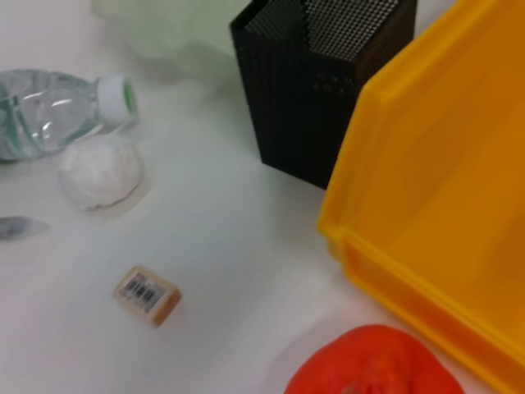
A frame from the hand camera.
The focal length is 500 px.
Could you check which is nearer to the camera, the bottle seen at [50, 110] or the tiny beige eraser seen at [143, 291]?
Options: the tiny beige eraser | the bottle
the tiny beige eraser
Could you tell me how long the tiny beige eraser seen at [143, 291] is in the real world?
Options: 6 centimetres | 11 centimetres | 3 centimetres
3 centimetres
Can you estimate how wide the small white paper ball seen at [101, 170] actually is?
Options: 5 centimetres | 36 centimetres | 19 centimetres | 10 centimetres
5 centimetres
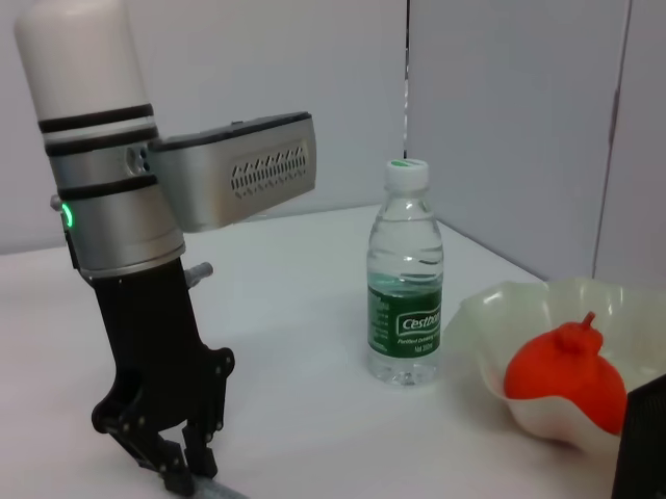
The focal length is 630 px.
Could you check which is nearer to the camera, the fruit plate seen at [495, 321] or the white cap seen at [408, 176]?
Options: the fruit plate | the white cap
the white cap
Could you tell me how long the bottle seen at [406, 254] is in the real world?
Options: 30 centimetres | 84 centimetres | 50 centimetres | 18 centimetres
18 centimetres
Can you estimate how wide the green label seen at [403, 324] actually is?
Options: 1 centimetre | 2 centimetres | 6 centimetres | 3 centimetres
6 centimetres
